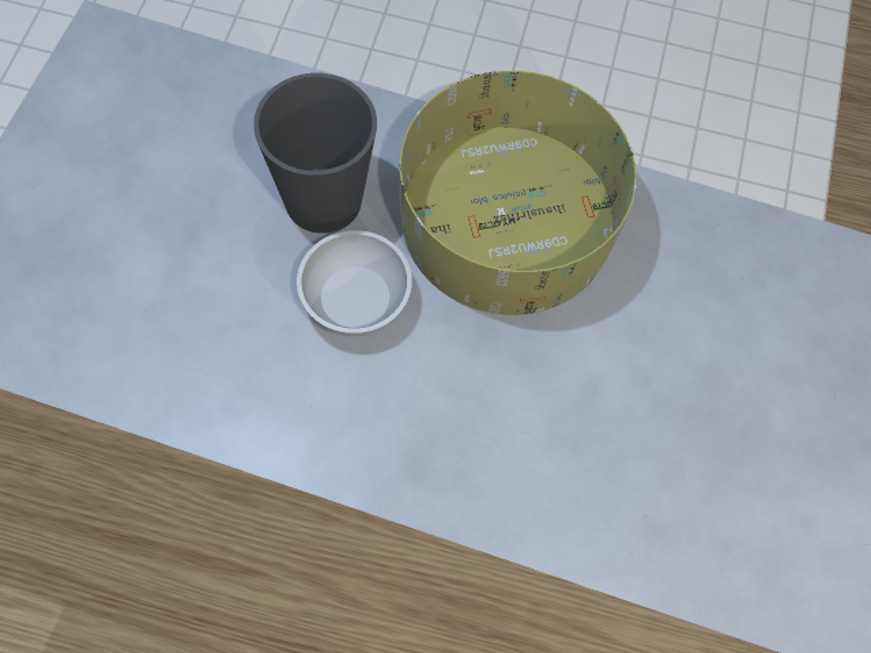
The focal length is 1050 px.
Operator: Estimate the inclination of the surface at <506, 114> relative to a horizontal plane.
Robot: 87°
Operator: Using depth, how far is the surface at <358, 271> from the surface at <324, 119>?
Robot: 10 cm
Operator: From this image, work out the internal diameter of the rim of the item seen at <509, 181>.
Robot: 15 cm
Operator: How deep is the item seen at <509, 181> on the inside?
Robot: 6 cm
